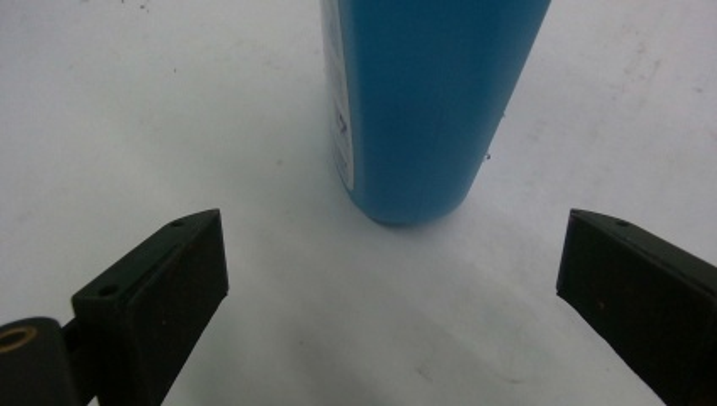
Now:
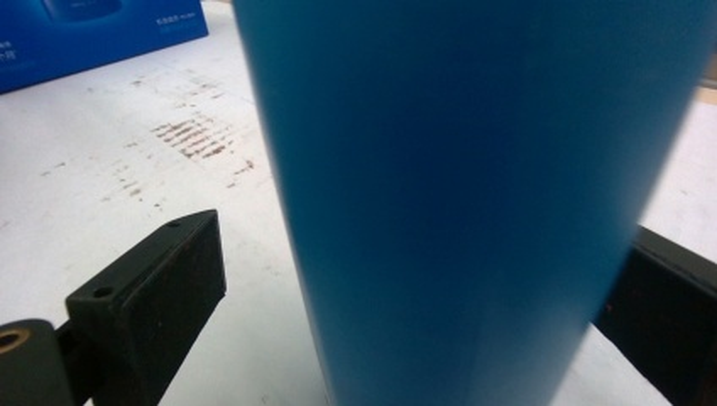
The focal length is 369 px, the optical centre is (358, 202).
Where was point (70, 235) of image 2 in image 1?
[59, 38]
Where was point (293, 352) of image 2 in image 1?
[300, 129]
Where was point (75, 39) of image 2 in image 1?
out of view
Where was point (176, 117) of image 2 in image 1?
out of view
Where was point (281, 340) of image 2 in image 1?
[289, 121]
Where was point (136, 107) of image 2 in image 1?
out of view
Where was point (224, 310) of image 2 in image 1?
[233, 99]
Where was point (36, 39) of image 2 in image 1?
out of view
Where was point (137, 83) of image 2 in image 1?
out of view
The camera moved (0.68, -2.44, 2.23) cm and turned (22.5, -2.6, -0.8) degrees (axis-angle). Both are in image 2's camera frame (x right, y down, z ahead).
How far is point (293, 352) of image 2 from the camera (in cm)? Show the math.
Same point in image 1: (300, 129)
Lens distortion: small
Without the rotation = (300, 129) rotated by (-22.5, 2.6, 0.8) degrees = (317, 275)
Shift in y = 275 - 352 = -77 px
Pixels from centre = 275 - 202 = 73 px
Depth = (focal length * move down - pixels from centre * move ahead) / shift = (369 * (-2.44) - 73 * 2.23) / (-77) = (-900.36 - 162.79) / (-77) = -1063.15 / (-77) = 13.8 cm
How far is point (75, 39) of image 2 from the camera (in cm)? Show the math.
Same point in image 1: out of view, so can't triangulate
Depth by eye ~ 36.9 cm
